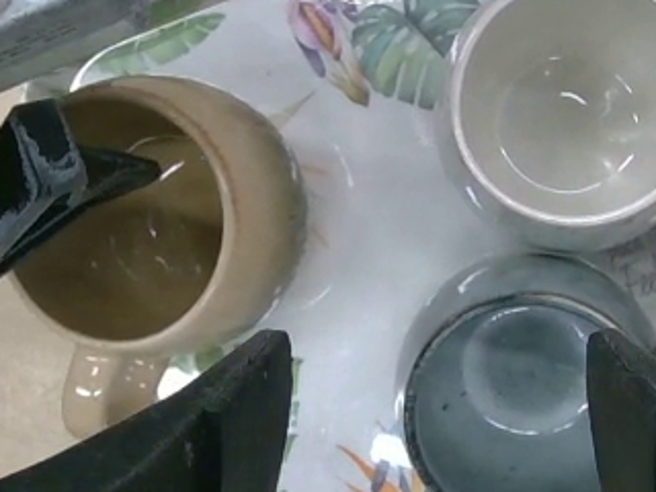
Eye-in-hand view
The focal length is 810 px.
| the point at column 447, row 288 to the point at column 253, row 339 straight line (cm) | 18.7 |
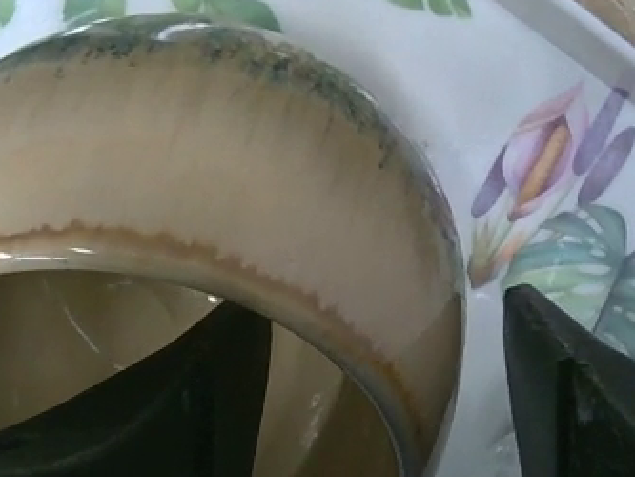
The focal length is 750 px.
| the point at column 494, row 105 to the point at column 367, row 132 straight line (cm) | 6.7 |
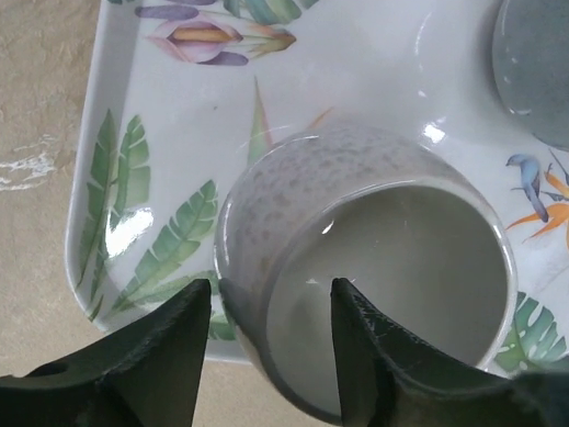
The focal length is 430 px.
| the point at column 163, row 156 to the point at column 71, row 160 straight line (cm) | 3.8 |
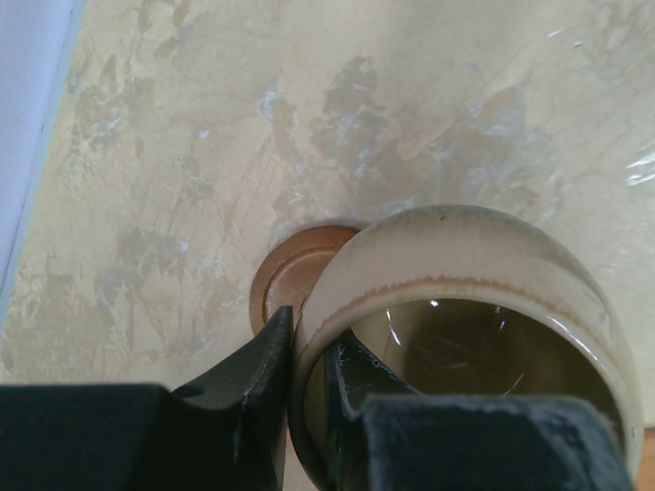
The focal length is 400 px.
| the point at column 165, row 205 to the point at column 103, row 323 straight line (cm) | 10.9 |
